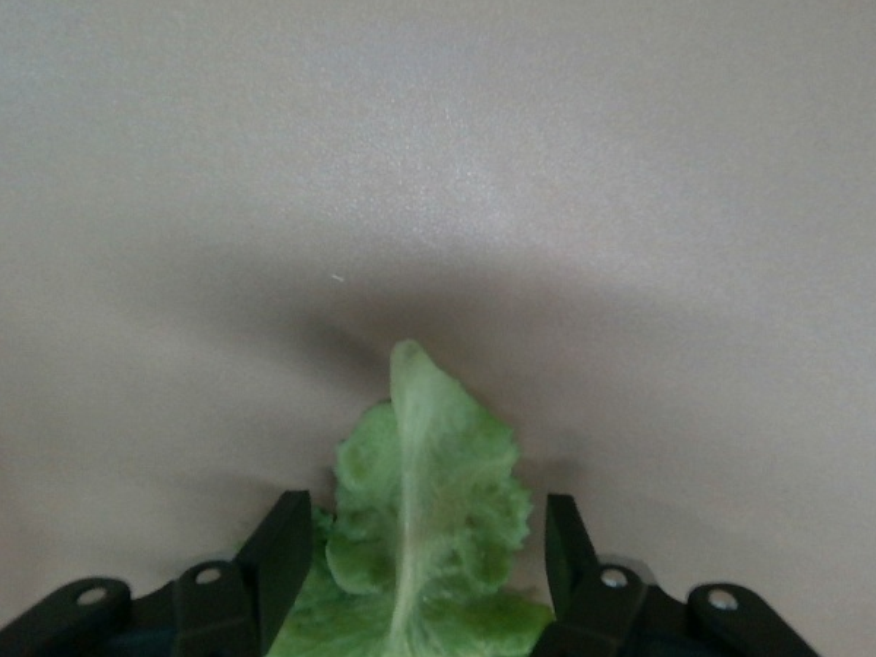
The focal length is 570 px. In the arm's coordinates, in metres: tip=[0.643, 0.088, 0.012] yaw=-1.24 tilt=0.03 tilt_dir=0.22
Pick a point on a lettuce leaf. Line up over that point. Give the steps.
Lettuce leaf: at (425, 535)
Where the gripper would land: (432, 520)
Error right in the image ~ -0.002 m
Error up in the image ~ -0.002 m
Image right, in the arm's axes = (cos(yaw), sin(yaw)) = (cos(-1.24), sin(-1.24)) = (0.325, -0.946)
Image up, in the arm's axes = (-sin(yaw), cos(yaw)) = (0.946, 0.325)
Move = error right * image right + error up * image up = -0.002 * (0.325, -0.946) + (-0.002) * (0.946, 0.325) = (-0.003, 0.001) m
Target = tip + move = (0.643, 0.088) + (-0.003, 0.001) = (0.640, 0.089) m
Distance to move = sqrt((-0.003)**2 + 0.001**2) = 0.003 m
Lined up to begin with (within 0.02 m)? 0.003 < 0.02, so yes
